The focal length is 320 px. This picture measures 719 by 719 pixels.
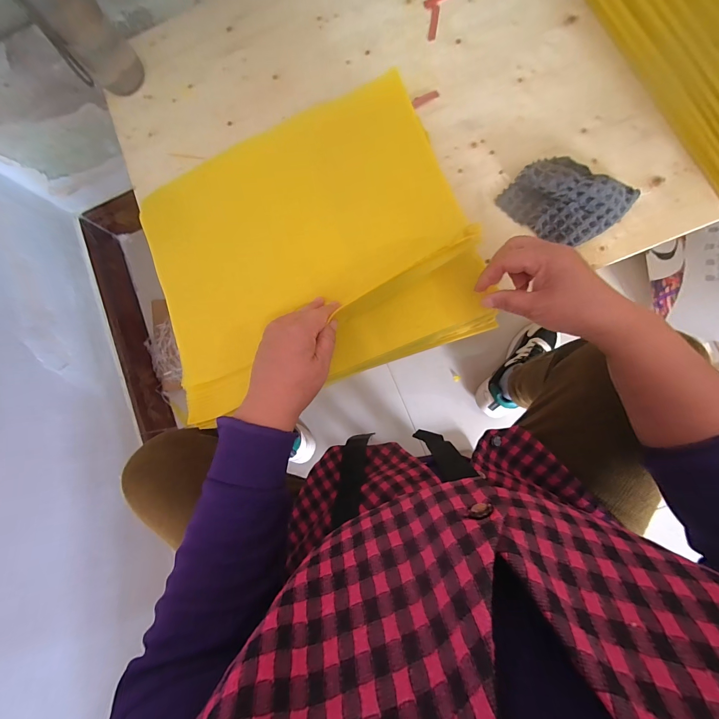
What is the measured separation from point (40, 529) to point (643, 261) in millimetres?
1269

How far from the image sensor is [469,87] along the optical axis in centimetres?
43.6

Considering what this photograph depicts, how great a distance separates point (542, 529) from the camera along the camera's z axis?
19.4cm

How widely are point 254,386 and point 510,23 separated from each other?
1.984 ft

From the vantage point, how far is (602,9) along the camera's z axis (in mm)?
417

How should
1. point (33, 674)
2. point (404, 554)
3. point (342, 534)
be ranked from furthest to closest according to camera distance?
point (33, 674) > point (342, 534) > point (404, 554)

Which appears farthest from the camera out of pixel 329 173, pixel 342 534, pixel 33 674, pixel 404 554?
pixel 33 674

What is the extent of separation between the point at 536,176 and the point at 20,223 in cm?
103.7

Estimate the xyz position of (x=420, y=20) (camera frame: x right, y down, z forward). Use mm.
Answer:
(88, -494, 461)

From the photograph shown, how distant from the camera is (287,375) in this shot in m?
0.278

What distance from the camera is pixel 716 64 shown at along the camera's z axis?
33.0 centimetres

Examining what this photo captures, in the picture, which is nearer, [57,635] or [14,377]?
[57,635]

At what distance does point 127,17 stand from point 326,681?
0.927 m

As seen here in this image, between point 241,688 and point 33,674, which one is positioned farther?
point 33,674

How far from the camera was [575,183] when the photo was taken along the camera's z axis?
0.369 metres

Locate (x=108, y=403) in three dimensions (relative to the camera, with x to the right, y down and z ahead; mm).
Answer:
(-565, 100, 715)

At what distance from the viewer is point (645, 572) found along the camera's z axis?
6.83 inches

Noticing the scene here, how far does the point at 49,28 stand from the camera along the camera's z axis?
41.9cm

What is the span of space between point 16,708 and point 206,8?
1.030m

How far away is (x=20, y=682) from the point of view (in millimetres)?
408

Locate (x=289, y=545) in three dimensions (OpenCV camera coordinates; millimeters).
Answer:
(-78, 208, 353)

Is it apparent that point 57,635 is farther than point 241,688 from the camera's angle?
Yes

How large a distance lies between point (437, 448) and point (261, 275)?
0.309 metres
